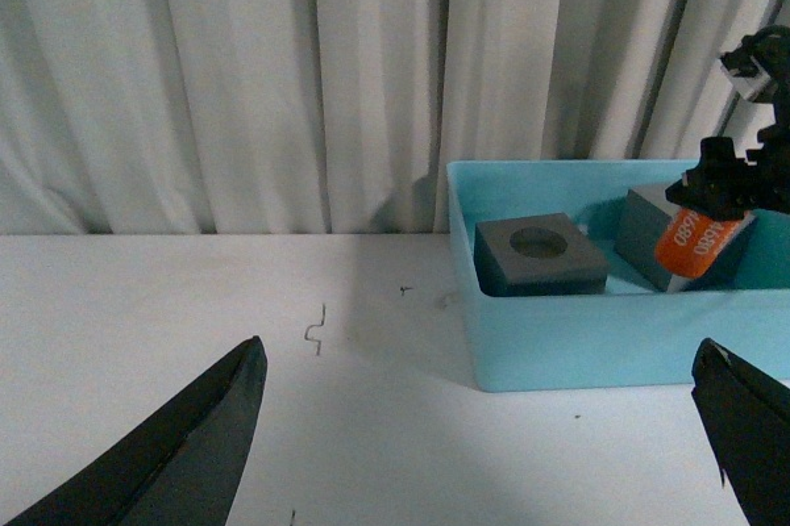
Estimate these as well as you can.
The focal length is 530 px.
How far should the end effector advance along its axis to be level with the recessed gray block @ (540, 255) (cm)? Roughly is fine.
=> 31 cm.
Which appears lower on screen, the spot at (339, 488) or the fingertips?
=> The spot at (339, 488).
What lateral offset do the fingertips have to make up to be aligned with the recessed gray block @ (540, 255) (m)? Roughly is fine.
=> 0.10 m right.
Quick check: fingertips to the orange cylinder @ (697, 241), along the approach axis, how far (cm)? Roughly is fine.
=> 24 cm.
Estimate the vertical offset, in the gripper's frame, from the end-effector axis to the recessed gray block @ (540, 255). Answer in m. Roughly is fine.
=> 0.18 m down.
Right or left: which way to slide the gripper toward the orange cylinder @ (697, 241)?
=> Right.
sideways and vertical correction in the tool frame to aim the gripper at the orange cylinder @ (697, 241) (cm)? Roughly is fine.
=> 19 cm right, 12 cm down.
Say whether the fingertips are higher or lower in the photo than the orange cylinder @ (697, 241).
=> Lower.
